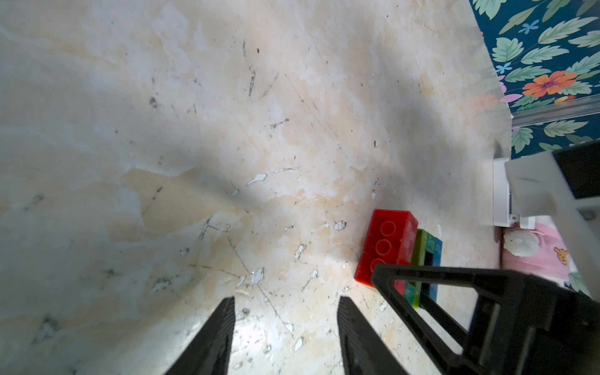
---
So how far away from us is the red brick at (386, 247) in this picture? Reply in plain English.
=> It's 0.174 metres away.
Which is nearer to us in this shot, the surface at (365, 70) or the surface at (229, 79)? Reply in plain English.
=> The surface at (229, 79) sits closer.
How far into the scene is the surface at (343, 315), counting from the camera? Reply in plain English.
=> Maybe 0.088 metres.
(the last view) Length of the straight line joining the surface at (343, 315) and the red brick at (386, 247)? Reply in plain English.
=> Best guess: 0.103 metres.
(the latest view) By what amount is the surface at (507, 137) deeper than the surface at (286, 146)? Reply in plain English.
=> It's 0.439 metres farther away.
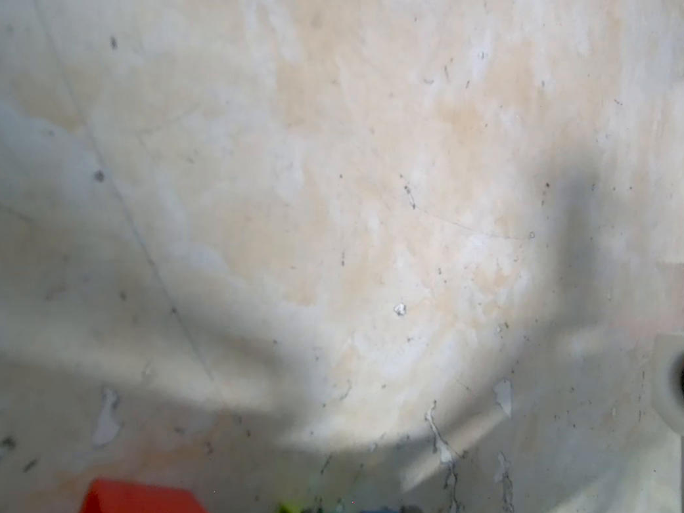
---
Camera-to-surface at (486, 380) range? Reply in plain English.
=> About 0.160 metres from the camera.
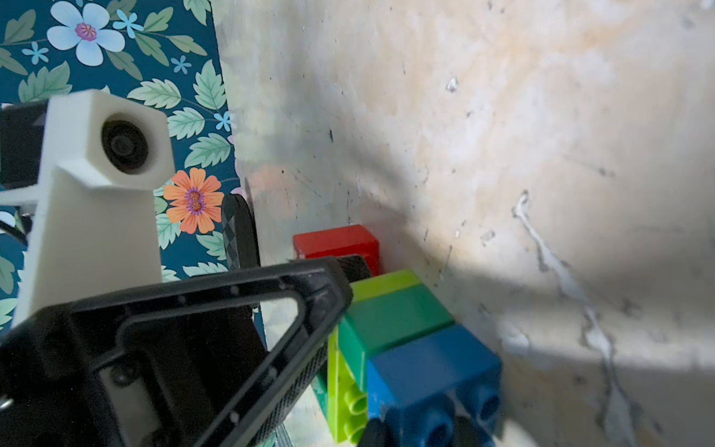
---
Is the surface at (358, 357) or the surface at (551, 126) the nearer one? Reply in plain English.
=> The nearer one is the surface at (551, 126).
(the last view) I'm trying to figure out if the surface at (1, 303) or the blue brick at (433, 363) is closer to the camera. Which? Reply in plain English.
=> The blue brick at (433, 363), by the look of it.
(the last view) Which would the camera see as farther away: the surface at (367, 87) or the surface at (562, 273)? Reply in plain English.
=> The surface at (367, 87) is more distant.
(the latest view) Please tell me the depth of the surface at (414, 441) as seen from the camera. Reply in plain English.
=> Estimated at 0.085 metres.
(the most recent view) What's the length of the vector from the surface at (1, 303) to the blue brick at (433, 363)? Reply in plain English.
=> Looks like 0.727 metres.
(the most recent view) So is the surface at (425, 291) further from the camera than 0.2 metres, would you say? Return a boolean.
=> false
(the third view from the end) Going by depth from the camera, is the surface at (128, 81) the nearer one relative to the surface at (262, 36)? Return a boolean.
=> true
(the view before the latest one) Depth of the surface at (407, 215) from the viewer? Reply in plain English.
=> About 0.126 metres from the camera.
